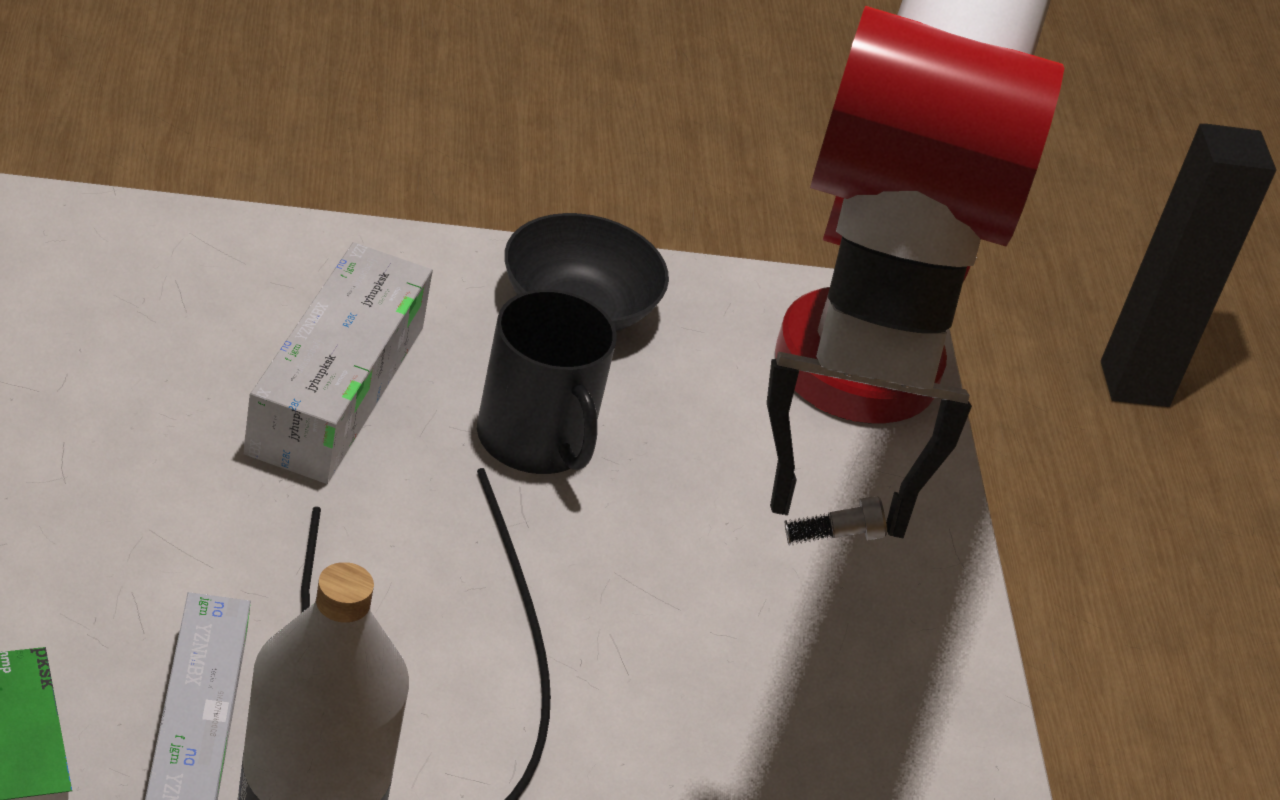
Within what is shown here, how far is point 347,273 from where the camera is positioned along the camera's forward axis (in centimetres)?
190.4

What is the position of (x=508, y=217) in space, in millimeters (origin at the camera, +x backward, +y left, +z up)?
(-3316, 179, 248)

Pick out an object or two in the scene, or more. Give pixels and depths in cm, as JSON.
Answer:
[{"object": "bolt", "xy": [841, 523], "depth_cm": 142.3}, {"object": "bottle", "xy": [326, 700], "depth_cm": 134.2}]

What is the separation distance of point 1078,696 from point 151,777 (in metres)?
1.547

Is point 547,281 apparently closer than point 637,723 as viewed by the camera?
No

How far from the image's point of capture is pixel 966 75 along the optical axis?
4.344ft

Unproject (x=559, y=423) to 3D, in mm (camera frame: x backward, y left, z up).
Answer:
(-1836, 61, -18)

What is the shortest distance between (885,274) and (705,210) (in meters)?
2.062

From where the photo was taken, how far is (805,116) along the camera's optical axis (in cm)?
362.6

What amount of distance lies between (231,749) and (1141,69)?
2.629 metres

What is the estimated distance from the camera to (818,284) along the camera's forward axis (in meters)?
2.107

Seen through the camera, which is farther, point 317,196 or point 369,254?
point 317,196

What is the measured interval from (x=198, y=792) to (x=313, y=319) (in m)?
0.440

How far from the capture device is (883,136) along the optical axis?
1324 mm

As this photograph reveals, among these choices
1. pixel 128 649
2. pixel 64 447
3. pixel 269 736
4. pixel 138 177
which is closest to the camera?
pixel 269 736

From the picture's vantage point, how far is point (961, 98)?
1.318 metres

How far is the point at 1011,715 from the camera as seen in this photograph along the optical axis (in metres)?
1.776

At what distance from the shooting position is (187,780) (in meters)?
1.551
